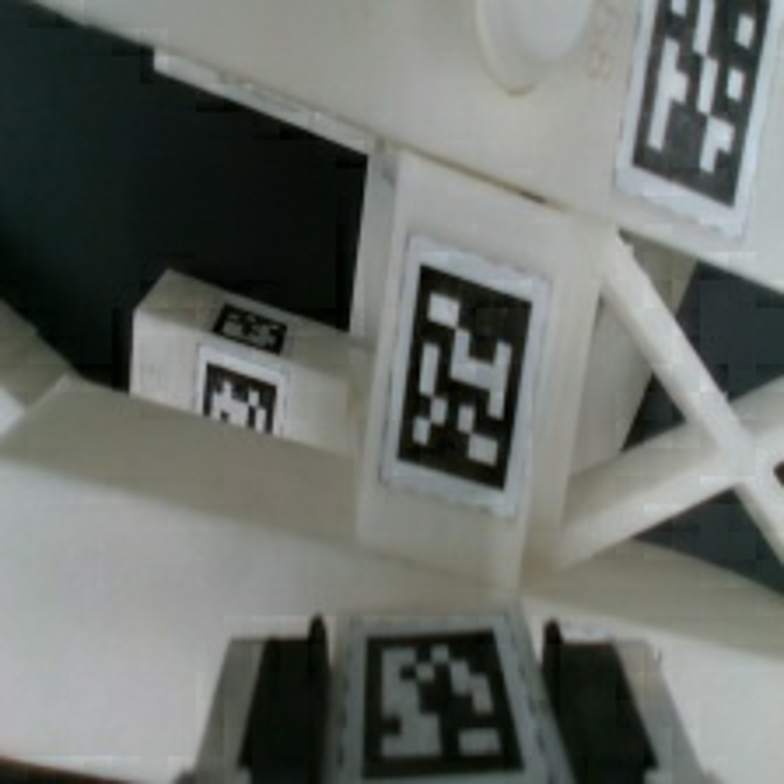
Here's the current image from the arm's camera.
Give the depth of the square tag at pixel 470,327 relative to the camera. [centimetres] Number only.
9.5
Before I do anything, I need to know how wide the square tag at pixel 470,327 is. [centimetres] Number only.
2.5
